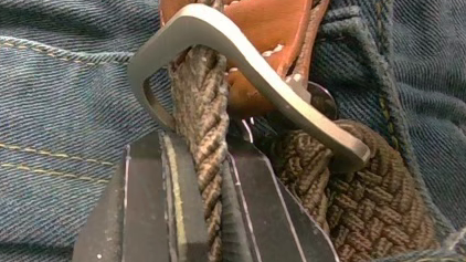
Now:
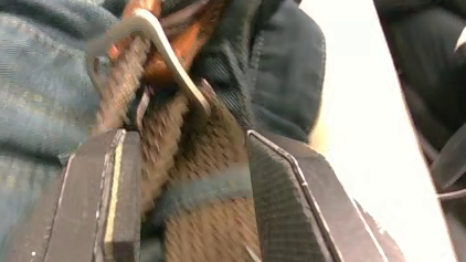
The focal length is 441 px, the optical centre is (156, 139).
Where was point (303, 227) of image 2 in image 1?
on the gripper
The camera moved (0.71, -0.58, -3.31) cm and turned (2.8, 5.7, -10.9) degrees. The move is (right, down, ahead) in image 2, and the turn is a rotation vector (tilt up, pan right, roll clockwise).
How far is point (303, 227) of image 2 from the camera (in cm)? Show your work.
Same point in image 1: it moves with the camera, so can't triangulate
Depth ≈ 6.8 cm
